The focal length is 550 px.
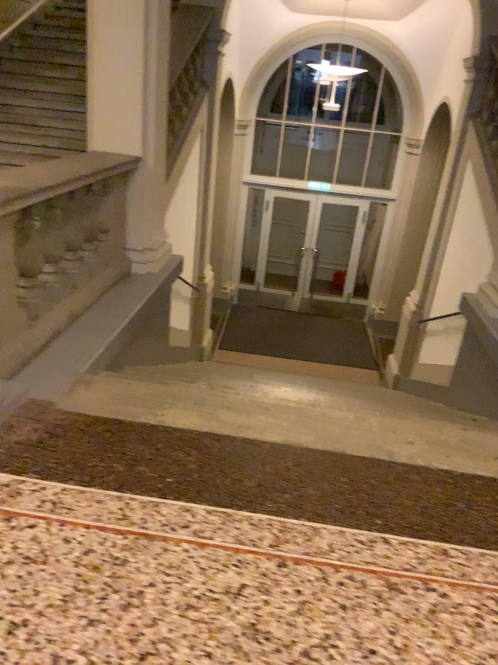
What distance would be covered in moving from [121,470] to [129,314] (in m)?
1.59

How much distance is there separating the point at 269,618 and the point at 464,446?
1327mm

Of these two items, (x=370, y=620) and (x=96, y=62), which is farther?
(x=96, y=62)

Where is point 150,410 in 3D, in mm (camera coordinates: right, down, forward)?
(-447, 389, 2533)

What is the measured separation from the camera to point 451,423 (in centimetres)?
282

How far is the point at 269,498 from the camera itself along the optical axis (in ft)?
6.81

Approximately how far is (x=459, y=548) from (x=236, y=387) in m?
1.46

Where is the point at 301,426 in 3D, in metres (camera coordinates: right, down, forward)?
(0.24, 0.47, 2.56)

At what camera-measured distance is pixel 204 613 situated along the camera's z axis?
1604 mm

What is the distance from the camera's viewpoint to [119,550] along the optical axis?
5.86 feet

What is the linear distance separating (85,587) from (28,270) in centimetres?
173

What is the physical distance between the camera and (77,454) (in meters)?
2.20

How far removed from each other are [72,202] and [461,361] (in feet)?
10.6

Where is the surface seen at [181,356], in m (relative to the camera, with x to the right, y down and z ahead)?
(-0.56, 0.26, 4.64)

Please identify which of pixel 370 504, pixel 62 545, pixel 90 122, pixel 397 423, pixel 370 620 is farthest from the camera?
pixel 90 122

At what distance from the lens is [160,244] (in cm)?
471

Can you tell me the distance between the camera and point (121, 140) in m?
4.05

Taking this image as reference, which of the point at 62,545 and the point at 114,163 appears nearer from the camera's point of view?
the point at 62,545

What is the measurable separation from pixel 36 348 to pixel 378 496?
1.85 metres

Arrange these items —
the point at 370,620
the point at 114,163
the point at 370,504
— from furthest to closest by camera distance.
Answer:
the point at 114,163 → the point at 370,504 → the point at 370,620

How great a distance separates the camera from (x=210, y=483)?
6.98ft

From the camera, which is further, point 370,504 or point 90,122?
point 90,122

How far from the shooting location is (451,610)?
1696mm
